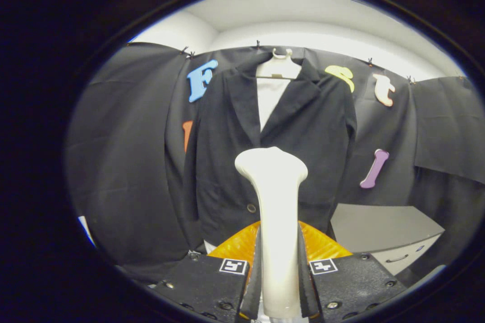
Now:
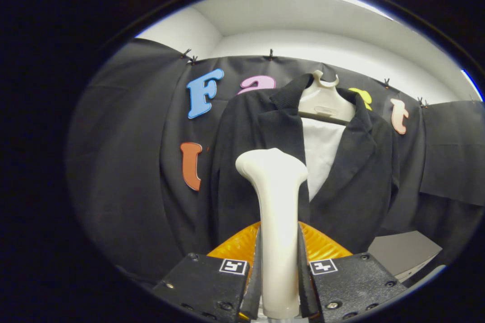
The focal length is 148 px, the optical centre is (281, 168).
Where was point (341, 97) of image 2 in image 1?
[293, 63]
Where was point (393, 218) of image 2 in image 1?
[388, 193]
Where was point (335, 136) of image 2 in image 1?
[282, 86]
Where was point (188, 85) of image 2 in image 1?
[188, 75]
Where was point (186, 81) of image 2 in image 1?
[186, 72]
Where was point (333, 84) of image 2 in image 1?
[287, 56]
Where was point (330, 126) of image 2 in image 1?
[278, 81]
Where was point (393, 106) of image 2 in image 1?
[376, 80]
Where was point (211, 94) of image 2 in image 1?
[207, 81]
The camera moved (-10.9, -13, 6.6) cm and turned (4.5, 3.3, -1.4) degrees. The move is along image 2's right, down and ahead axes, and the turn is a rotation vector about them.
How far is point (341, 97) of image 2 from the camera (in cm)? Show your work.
In image 1: (293, 63)
Lens distortion: too large to triangulate
Estimated depth ≈ 27.5 cm
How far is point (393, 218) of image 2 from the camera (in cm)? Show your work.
In image 1: (388, 193)
Lens distortion: too large to triangulate
Estimated depth ≈ 77.2 cm
